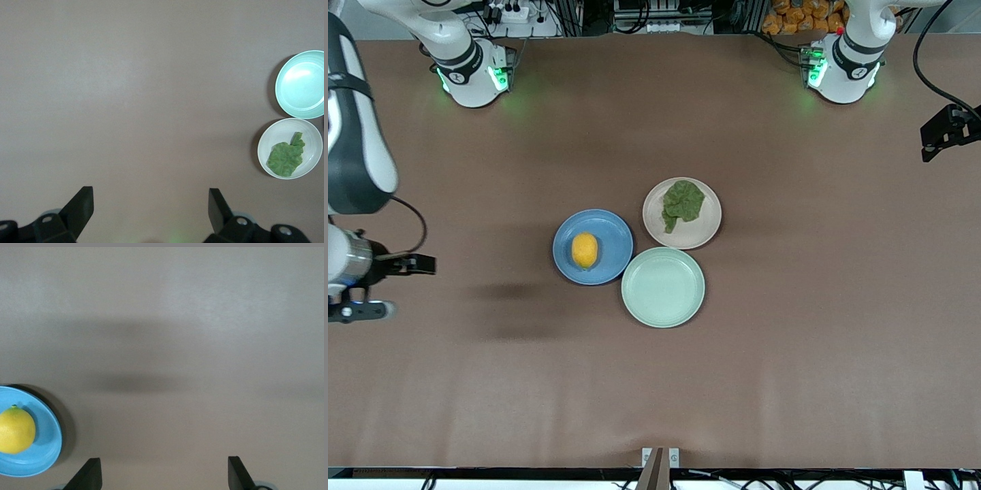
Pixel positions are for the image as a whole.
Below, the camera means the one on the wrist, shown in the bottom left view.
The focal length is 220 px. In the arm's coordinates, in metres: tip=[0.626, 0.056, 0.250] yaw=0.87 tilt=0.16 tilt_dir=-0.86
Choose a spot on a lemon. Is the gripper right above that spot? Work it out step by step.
Lemon: pixel (16, 430)
Spot straight below the gripper: (175, 376)
Gap right in the picture ~ -0.287 m
Gap up in the picture ~ -0.083 m
Picture right, in the arm's axes = (cos(yaw), sin(yaw)) = (cos(0.87), sin(0.87)) = (0.645, 0.764)
Picture up, in the arm's axes = (-sin(yaw), cos(yaw)) = (-0.764, 0.645)
Move = gap right * picture right + gap up * picture up = -0.287 * (0.645, 0.764) + (-0.083) * (-0.764, 0.645) = (-0.122, -0.273) m
Goal = tip + move = (0.626, 0.056) + (-0.122, -0.273) = (0.504, -0.217) m
Length of the move = sqrt((-0.122)**2 + (-0.273)**2) = 0.299 m
Lined up (within 0.02 m)? 0.299 >= 0.02, so no
